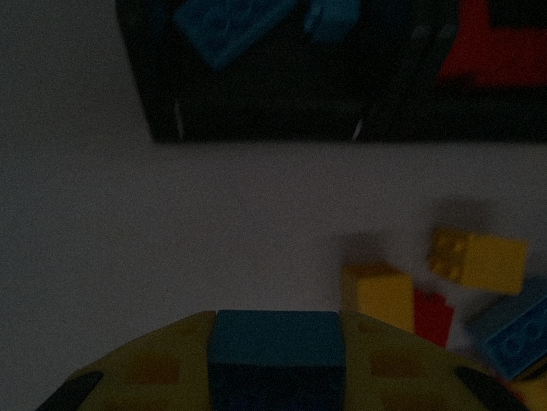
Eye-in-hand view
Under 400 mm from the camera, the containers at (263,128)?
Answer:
yes
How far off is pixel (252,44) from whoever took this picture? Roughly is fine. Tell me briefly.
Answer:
The camera is 200 mm from pixel (252,44).
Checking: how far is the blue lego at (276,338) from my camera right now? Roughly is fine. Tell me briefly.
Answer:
I'd estimate 74 mm.
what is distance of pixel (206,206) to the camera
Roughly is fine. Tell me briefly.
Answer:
206 mm from the camera.
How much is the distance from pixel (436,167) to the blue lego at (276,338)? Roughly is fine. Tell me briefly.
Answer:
Somewhere around 189 mm.
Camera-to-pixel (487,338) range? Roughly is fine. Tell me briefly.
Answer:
Looks like 208 mm.
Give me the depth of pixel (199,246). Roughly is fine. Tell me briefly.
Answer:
Roughly 207 mm.
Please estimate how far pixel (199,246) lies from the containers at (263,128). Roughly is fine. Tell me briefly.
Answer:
About 83 mm, straight-line.
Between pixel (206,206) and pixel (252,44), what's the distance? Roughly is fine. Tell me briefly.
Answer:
It comes to 99 mm.
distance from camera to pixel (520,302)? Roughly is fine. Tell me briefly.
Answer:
217 mm from the camera.
